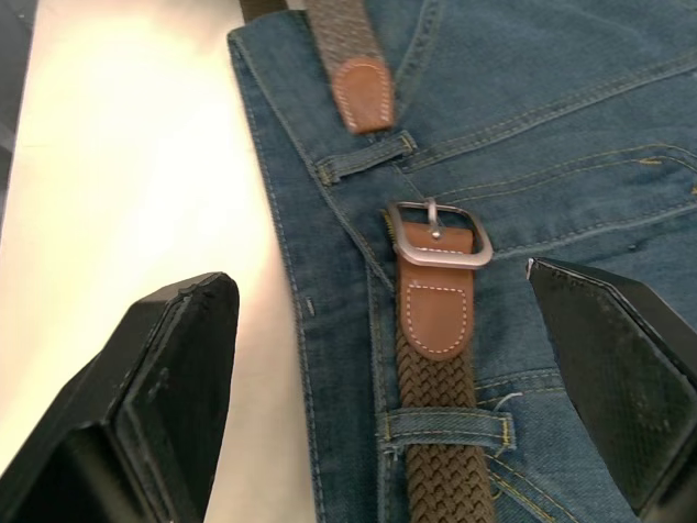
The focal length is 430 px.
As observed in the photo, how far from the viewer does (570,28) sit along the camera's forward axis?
0.252 meters

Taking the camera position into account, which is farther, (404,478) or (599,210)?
(599,210)

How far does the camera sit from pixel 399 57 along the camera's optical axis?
9.63 inches

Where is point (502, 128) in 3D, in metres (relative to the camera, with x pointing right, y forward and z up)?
(0.081, 0.224, 0.070)

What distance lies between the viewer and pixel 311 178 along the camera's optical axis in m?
0.215

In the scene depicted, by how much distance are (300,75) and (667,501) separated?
0.766ft

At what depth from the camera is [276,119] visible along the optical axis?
0.230 m

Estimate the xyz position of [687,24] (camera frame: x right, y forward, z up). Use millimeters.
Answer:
(199, 247, 139)

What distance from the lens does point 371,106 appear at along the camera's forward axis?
21.7 cm

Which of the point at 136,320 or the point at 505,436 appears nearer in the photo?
the point at 136,320

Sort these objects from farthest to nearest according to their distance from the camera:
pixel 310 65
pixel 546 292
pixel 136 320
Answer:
1. pixel 310 65
2. pixel 546 292
3. pixel 136 320

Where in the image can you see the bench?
(130, 175)

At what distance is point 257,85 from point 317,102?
38 millimetres

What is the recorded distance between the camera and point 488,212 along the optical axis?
201mm

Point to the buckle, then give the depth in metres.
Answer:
(441, 235), 0.181 metres

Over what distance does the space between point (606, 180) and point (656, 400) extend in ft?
0.577

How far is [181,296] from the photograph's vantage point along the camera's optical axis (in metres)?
0.076

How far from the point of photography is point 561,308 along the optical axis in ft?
0.290

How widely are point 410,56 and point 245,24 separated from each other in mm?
100
